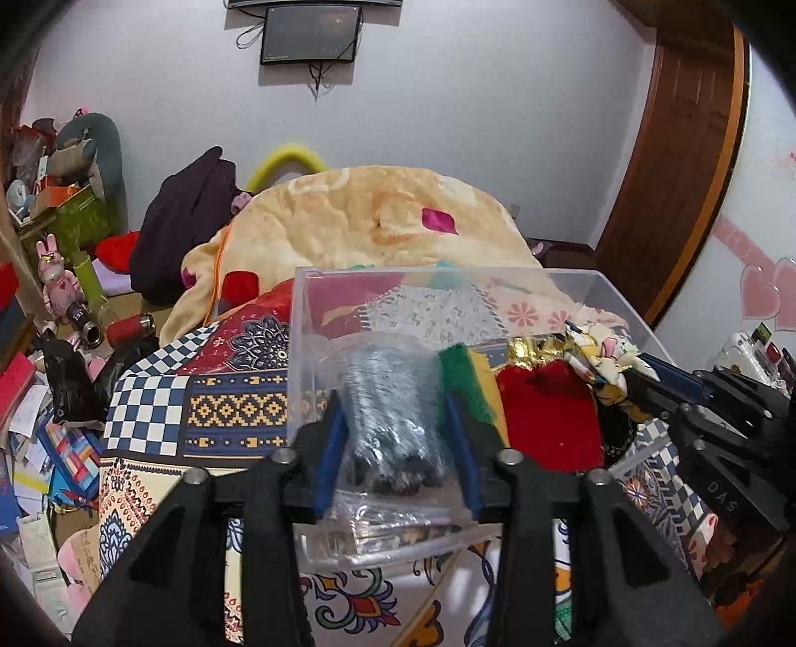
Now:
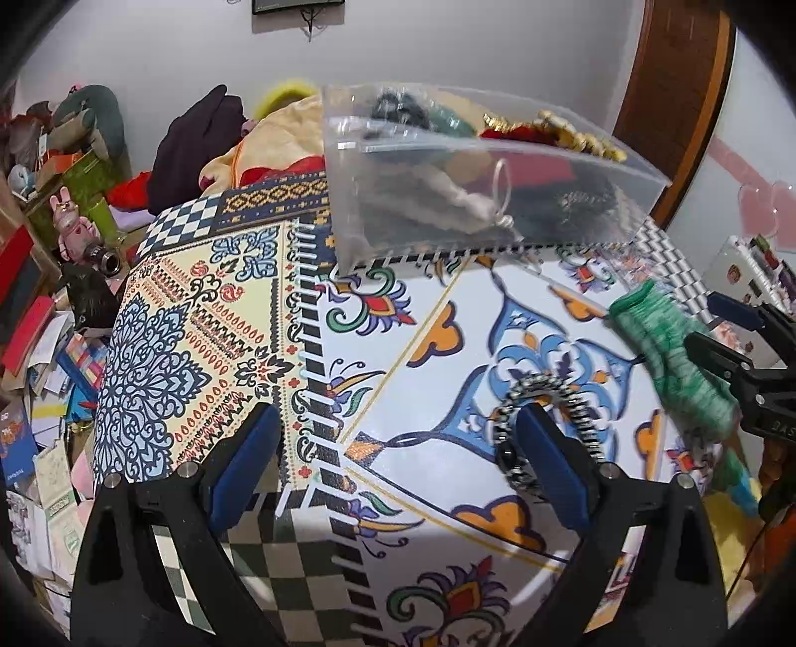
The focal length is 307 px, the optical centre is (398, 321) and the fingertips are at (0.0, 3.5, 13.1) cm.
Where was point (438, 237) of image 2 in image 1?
[428, 537]
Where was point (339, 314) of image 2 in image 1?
[327, 612]
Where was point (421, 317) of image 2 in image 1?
[406, 618]
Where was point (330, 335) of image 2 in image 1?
[320, 630]
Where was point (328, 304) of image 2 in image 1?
[315, 601]
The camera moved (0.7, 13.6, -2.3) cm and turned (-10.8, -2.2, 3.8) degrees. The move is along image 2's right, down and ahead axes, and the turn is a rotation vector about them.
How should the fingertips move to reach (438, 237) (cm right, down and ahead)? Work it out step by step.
Match in image 1: (428, 537)
Lens distortion: too large to triangulate
Depth ≈ 16.8 cm
Right of the camera ≈ 2.3 cm
Down from the camera ≈ -4.8 cm
From the fingertips = (right, down, depth) − fingertips = (2.3, -4.8, 16.8) − (0.0, 3.5, 13.1) = (2.3, -8.3, 3.7) cm
Between the fingers? no
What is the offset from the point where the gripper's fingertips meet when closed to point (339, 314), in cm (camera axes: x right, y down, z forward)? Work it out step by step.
Match in image 1: (327, 612)
Lens distortion: too large to triangulate
Depth ≈ 15.3 cm
Right of the camera = (x − centre x) × depth / focal length = (339 − 398) × 15.3 / 307 = -2.9 cm
Down from the camera = (y − centre y) × depth / focal length = (314 − 321) × 15.3 / 307 = -0.3 cm
From the fingertips = (right, down, depth) − fingertips = (-2.9, -0.3, 15.3) − (0.0, 3.5, 13.1) = (-2.9, -3.8, 2.2) cm
Between the fingers? no
